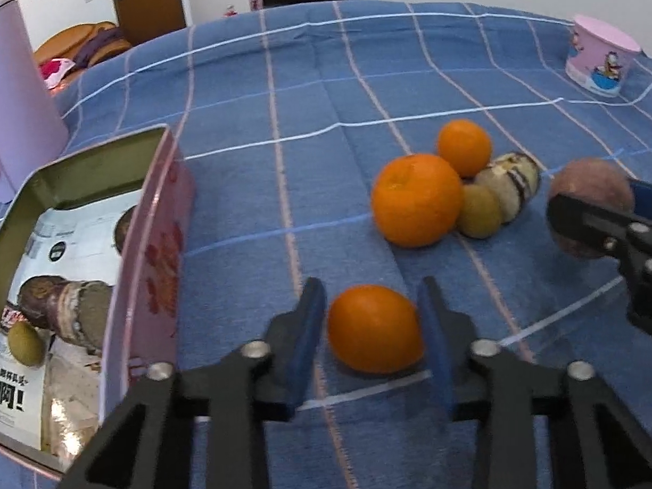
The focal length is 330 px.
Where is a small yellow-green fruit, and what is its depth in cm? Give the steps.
Location: (480, 219)
Opposite edges: (476, 238), (486, 187)
Size in the image = √((486 - 476)² + (238 - 187)²) = 52 px
True size ≈ 2.7 cm
Distance = focal length × true size / size in the image = 330 × 2.7 / 52 = 17.1 cm
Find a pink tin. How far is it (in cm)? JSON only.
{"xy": [602, 54], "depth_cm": 29.1}
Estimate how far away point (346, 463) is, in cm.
9.2
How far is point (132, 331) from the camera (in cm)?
9.0
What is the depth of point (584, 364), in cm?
6.3
